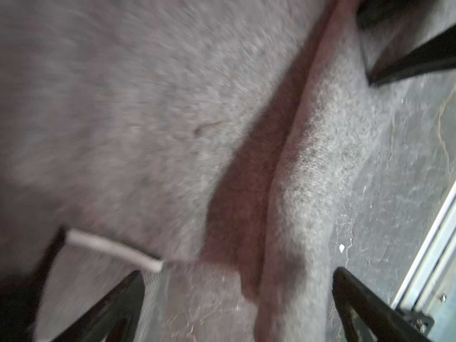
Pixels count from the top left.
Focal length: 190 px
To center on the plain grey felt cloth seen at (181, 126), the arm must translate left.
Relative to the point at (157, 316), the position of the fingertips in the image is higher.
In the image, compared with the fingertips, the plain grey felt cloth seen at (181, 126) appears higher.
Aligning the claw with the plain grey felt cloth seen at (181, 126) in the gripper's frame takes 4.4 centimetres left and 4.9 centimetres up.
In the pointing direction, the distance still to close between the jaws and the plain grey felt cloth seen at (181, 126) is 8.3 centimetres.
